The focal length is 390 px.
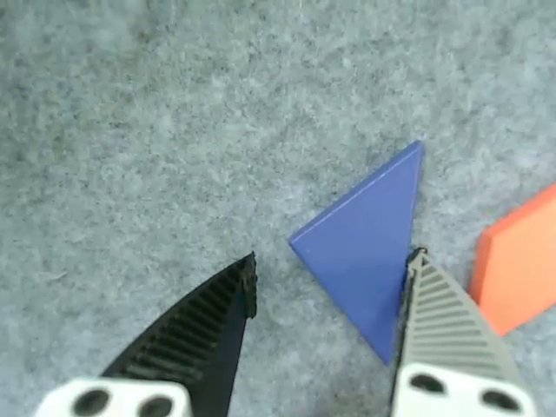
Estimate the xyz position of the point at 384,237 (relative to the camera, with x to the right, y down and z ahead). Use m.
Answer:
(0.031, 0.008, 0.113)

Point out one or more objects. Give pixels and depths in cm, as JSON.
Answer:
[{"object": "dark blue triangle", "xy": [370, 240], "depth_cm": 11.3}]

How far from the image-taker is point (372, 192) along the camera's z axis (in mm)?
112

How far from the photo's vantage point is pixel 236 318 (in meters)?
0.109

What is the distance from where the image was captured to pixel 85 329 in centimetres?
13.6

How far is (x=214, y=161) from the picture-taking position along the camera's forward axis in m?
0.124

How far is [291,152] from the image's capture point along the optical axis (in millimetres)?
121

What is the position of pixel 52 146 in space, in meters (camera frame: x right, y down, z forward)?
(-0.074, -0.020, 0.130)

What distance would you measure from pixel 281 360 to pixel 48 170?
10.0cm

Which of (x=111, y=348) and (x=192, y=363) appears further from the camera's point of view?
(x=111, y=348)

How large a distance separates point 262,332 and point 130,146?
0.074 metres

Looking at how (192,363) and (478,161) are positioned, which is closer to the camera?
(192,363)

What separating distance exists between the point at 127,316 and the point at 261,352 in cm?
4.7

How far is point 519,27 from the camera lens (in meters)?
0.109

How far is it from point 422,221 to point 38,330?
13.5 centimetres

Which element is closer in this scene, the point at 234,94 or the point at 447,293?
the point at 447,293

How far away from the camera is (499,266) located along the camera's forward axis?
109 millimetres

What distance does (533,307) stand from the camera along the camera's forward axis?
0.358ft
